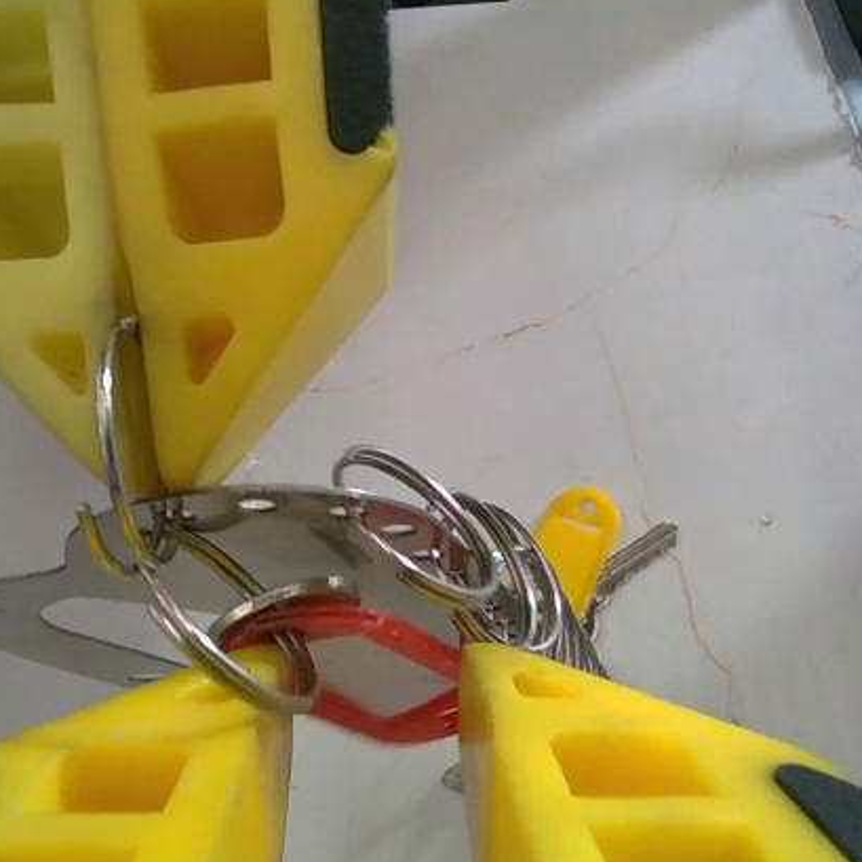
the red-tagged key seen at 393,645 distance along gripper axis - 0.9 centimeters
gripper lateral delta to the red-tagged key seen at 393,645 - Right by 0.2 centimeters
